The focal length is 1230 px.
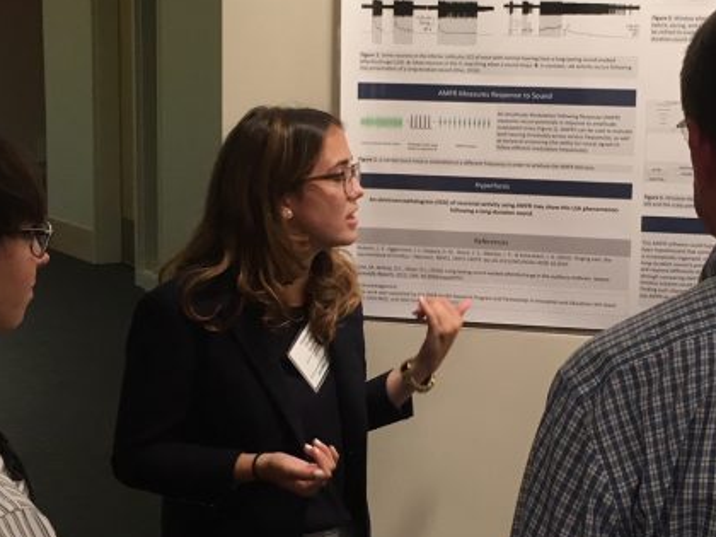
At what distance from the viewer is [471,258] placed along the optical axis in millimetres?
2576

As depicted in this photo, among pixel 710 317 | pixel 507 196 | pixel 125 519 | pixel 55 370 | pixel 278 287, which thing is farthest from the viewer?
pixel 55 370

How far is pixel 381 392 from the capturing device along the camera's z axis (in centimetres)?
238

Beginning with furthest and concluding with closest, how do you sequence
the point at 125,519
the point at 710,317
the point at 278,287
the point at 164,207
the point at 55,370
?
the point at 164,207 > the point at 55,370 > the point at 125,519 > the point at 278,287 > the point at 710,317

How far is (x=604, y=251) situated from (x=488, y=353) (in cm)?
33

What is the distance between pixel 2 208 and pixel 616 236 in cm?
136

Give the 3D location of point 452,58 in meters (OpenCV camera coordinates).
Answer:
(0.20, -0.43, 2.54)

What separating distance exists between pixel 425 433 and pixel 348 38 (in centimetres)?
85

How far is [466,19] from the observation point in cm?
252

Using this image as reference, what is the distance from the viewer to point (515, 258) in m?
2.56

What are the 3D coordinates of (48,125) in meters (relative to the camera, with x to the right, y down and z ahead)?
(-2.48, -1.15, 10.11)

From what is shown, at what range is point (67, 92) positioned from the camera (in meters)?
9.80

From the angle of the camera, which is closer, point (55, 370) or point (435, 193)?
point (435, 193)

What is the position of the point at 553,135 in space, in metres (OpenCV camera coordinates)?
(0.40, -0.27, 2.51)

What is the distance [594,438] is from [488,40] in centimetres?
148

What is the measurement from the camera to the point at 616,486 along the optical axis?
3.82ft

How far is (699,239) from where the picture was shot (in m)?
2.47

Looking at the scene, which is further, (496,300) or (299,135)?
(496,300)

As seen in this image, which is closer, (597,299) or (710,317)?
(710,317)

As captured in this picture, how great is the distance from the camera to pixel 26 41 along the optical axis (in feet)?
39.9

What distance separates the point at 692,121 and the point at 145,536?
13.2ft

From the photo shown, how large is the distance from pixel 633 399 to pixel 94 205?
879 cm

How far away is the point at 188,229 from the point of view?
316 inches
